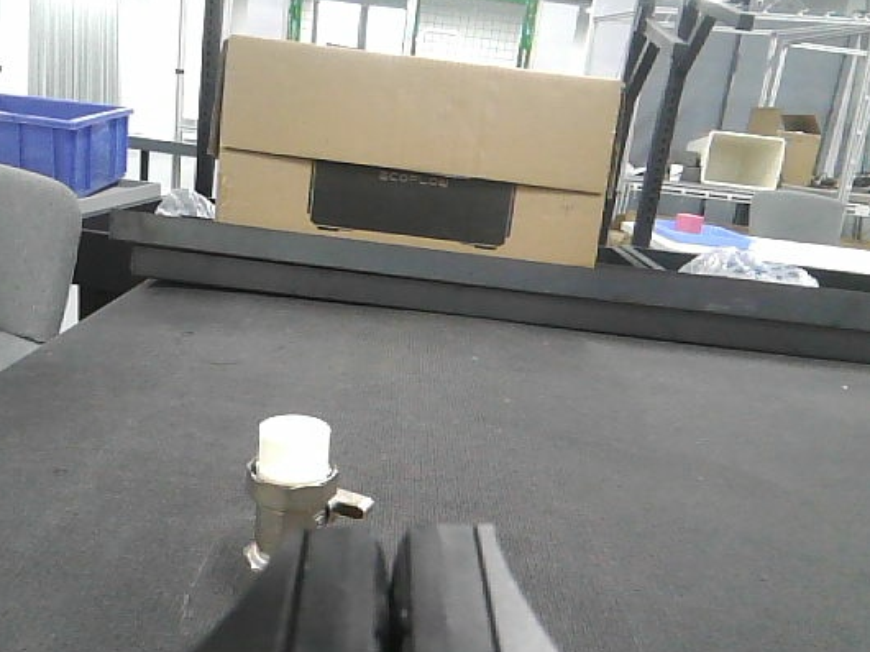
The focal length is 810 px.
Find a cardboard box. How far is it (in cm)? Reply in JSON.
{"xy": [402, 150], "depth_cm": 89.0}
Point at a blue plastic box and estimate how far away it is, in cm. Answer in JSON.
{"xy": [71, 142], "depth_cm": 137.7}
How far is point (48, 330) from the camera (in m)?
1.137
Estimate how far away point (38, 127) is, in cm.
137.8
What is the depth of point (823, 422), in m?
0.723
